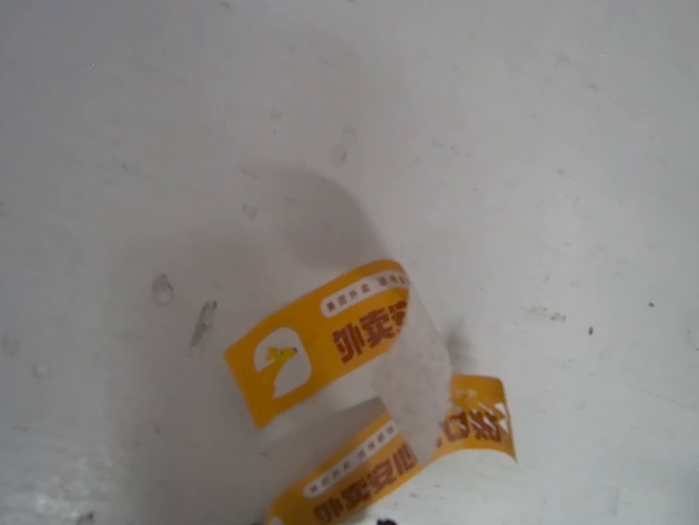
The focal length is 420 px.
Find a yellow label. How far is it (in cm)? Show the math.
Position in the image: (335, 329)
Endpoints: (239, 388), (408, 284)
Size in the image = sqrt((408 - 239)**2 + (388 - 284)**2) = 198 px
Physical size ~ 4.3 cm
Depth = focal length * physical size / size in the image = 420 * 4.3 / 198 = 9.1 cm
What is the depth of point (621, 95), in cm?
10.0
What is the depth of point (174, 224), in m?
0.08
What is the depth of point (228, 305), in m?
0.09
